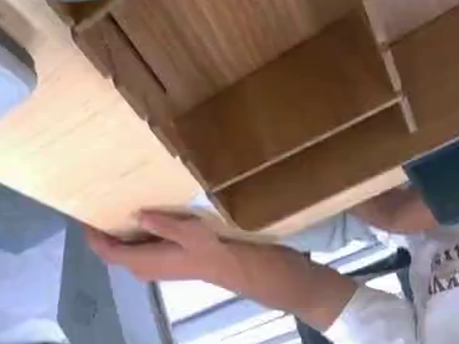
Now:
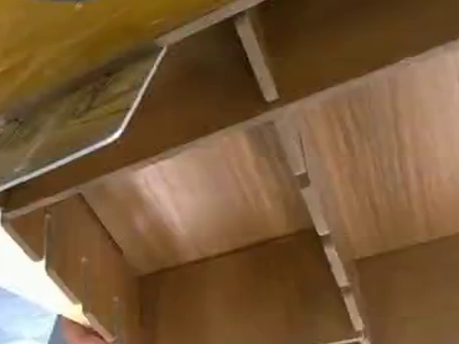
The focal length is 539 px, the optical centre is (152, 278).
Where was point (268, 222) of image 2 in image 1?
[296, 25]
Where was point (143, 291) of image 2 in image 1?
[191, 126]
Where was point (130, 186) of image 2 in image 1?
[168, 12]
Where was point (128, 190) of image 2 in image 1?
[166, 17]
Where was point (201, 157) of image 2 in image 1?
out of view
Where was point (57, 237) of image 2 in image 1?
[116, 62]
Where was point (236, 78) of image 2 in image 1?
out of view
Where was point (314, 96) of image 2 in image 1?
out of view
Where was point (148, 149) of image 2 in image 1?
out of view
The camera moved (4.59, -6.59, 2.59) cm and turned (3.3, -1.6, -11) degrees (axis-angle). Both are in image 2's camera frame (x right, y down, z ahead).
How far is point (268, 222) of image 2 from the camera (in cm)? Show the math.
In image 1: (296, 25)
Lens distortion: small
Without the rotation = (296, 25) rotated by (-3.3, 1.6, 11) degrees = (351, 92)
Shift in y = 92 − 222 = -130 px
Pixels from centre = 92 − 278 = -186 px
Depth = (focal length × move down − pixels from centre × move ahead) ÷ shift = (539 × (-6.59) − (-186) × 2.59) ÷ (-130) = (-3552.01 − (-481.74)) ÷ (-130) = -3070.27 ÷ (-130) = 23.6 cm
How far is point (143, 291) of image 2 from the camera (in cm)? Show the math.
In image 1: (191, 126)
Lens distortion: small
Without the rotation = (191, 126) rotated by (-3.3, 1.6, 11) degrees = (230, 170)
Shift in y = 170 − 291 = -121 px
Pixels from centre = 170 − 278 = -108 px
Depth = (focal length × move down − pixels from centre × move ahead) ÷ shift = (539 × (-6.59) − (-108) × 2.59) ÷ (-121) = (-3552.01 − (-279.72)) ÷ (-121) = -3272.29 ÷ (-121) = 27.0 cm
